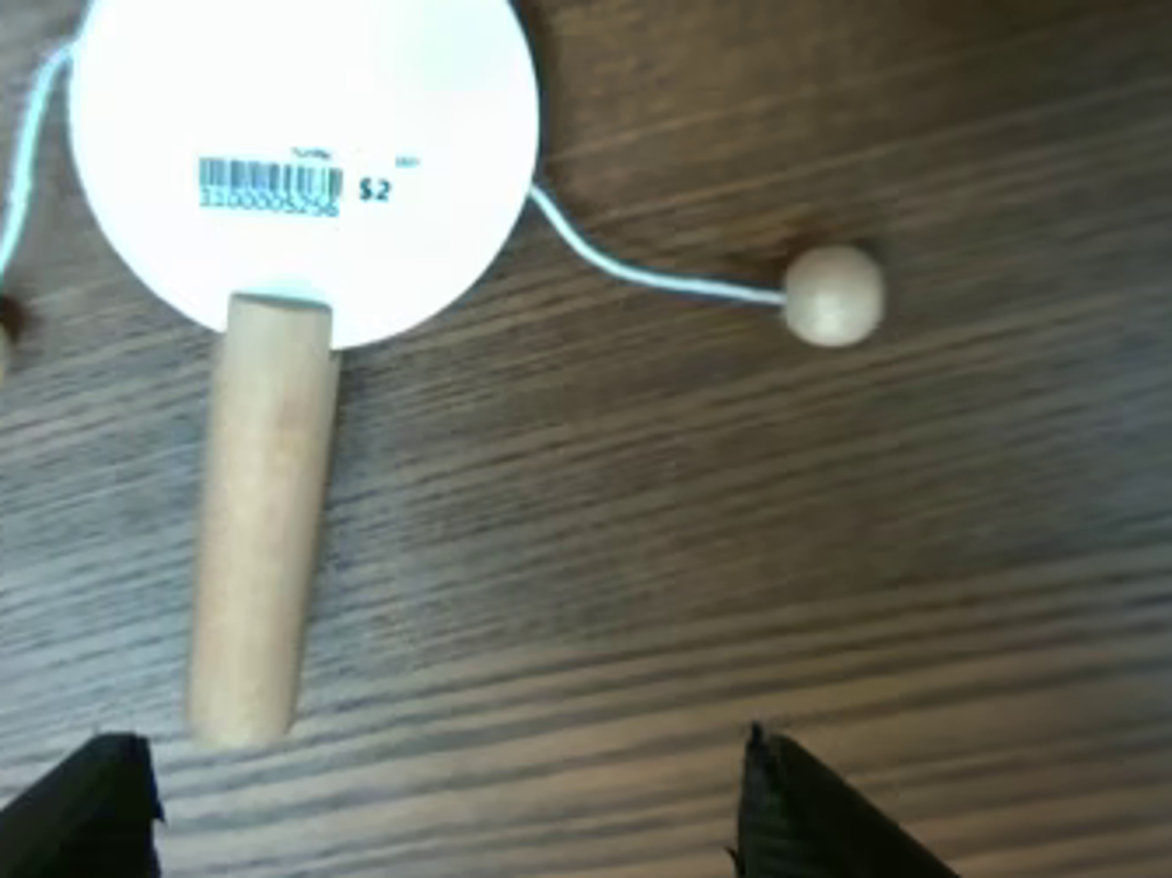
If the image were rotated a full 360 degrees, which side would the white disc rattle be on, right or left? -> left
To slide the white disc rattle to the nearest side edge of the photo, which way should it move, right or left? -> left
